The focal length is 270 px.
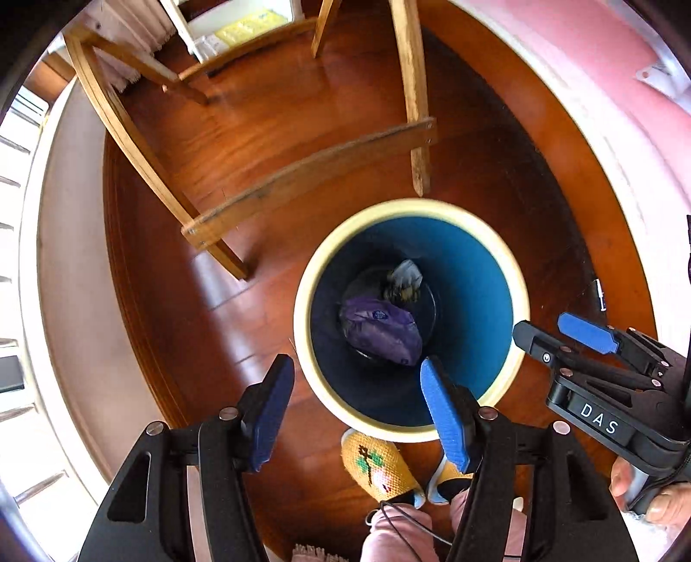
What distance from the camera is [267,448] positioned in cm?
7.5

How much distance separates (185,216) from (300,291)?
229mm

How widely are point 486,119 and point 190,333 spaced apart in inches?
33.29

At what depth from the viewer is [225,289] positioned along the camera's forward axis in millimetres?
480

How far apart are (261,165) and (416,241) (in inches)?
14.82

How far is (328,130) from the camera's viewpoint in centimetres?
48.5

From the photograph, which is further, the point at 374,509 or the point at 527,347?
the point at 374,509

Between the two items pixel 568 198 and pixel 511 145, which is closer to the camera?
pixel 568 198

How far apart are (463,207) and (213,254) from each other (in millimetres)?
472

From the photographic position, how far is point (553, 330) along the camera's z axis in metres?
0.487

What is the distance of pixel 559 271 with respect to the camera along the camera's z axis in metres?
0.488

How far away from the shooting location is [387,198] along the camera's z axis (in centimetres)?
48.5

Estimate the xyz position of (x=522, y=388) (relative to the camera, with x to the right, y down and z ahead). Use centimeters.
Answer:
(36.3, 20.2, 47.8)

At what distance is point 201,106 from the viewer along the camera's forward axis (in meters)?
0.478

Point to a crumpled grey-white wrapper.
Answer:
(406, 281)

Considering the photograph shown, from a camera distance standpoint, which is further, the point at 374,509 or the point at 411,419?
the point at 374,509

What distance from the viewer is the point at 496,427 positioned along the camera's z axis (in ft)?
0.222

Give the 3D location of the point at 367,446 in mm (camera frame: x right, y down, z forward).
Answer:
(19, 277, 438)
